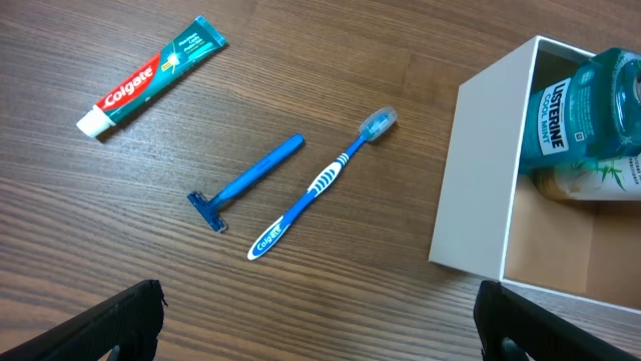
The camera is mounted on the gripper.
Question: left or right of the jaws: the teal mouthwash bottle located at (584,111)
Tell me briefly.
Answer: Confirmed: right.

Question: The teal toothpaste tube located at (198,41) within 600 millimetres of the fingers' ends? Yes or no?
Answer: Yes

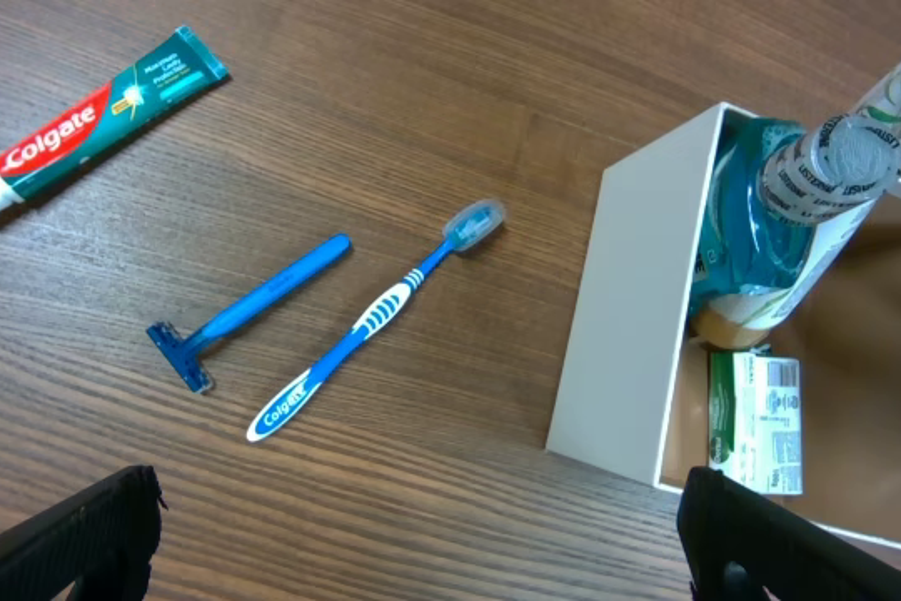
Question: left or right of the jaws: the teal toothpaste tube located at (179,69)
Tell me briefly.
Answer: Confirmed: left.

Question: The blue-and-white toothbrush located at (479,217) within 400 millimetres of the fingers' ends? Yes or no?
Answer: Yes

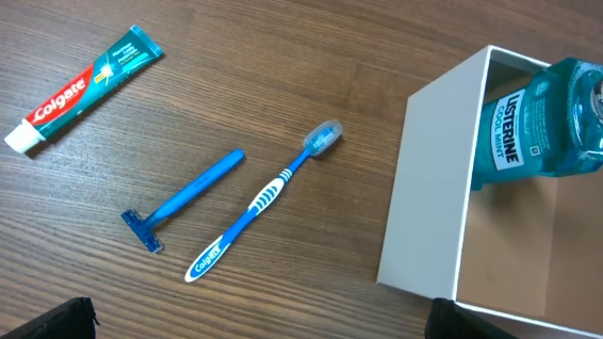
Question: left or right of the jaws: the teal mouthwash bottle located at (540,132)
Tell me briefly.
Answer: Confirmed: right.

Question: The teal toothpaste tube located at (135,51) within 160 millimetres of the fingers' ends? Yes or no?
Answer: No

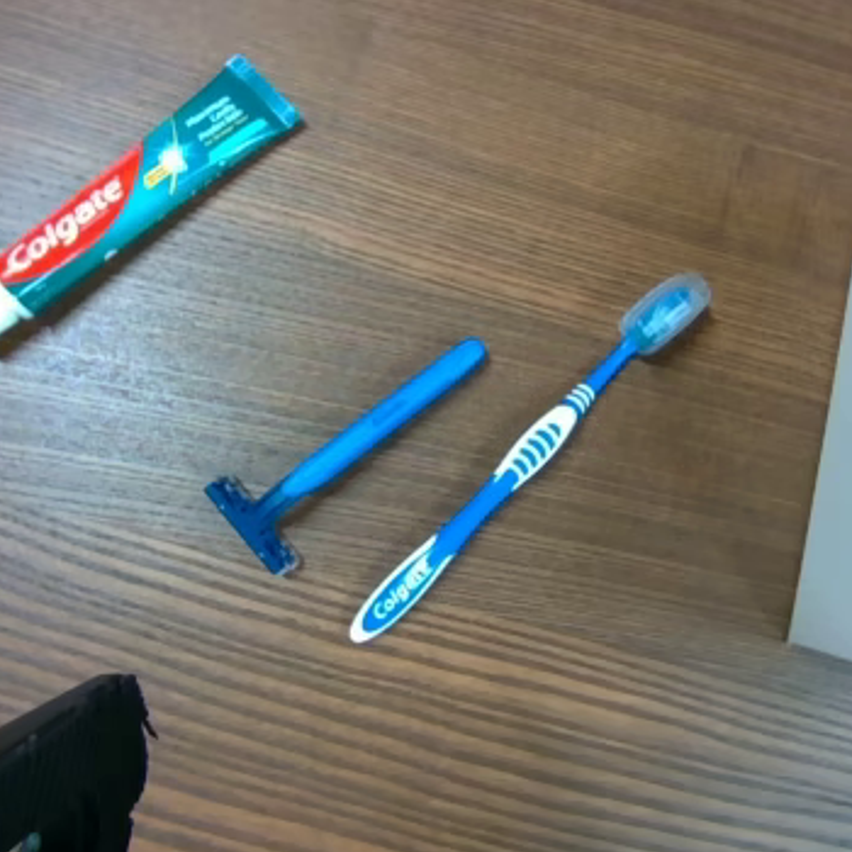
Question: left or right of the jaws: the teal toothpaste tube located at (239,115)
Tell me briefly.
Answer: Confirmed: left.

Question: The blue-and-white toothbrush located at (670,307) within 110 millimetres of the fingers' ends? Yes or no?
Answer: No

